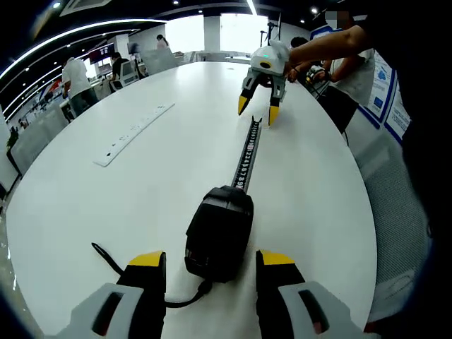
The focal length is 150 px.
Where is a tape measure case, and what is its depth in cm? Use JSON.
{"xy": [220, 229], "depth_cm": 9.2}
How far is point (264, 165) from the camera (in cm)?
25.3
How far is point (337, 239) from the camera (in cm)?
16.1
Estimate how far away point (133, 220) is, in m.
0.182
